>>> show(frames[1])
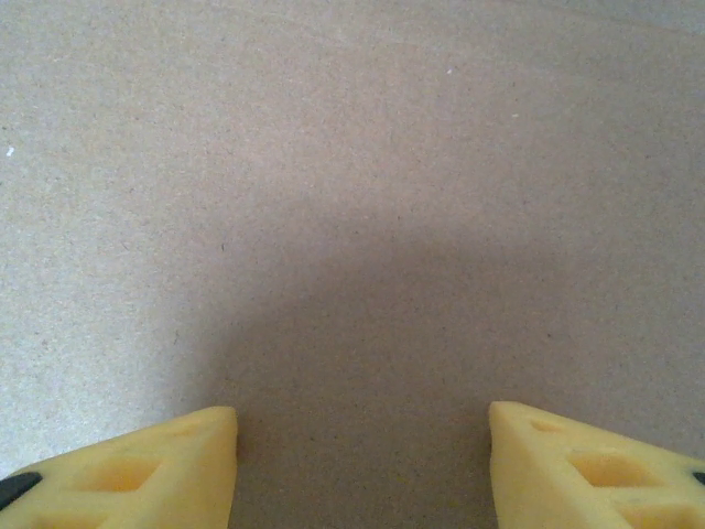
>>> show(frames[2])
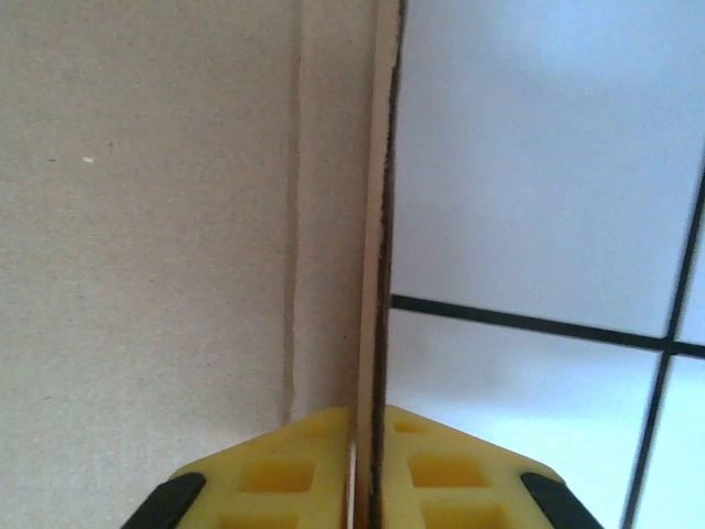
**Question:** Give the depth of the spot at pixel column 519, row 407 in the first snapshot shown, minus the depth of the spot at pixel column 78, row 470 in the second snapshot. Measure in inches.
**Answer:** -1.1

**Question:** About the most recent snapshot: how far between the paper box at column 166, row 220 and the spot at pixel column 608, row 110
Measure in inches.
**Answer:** 4.6

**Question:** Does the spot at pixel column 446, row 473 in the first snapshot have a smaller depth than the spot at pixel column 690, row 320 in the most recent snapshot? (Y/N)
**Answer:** Y.

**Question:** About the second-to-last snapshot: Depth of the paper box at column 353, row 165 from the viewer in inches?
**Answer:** 4.1

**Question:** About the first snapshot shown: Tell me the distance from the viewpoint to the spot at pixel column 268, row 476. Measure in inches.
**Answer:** 3.7

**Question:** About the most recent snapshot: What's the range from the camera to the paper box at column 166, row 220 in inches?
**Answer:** 4.3

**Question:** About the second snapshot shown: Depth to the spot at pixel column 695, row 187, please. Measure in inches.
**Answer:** 4.5

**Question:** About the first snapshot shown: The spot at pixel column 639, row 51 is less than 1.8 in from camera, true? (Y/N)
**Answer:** N.

